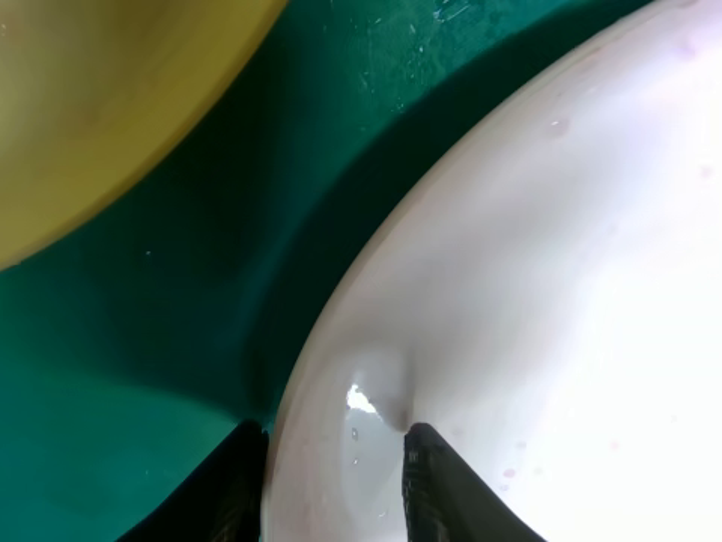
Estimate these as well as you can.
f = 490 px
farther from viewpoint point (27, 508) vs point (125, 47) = point (27, 508)
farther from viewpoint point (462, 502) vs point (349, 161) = point (349, 161)
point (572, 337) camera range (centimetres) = 9.9
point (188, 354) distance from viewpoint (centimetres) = 9.4
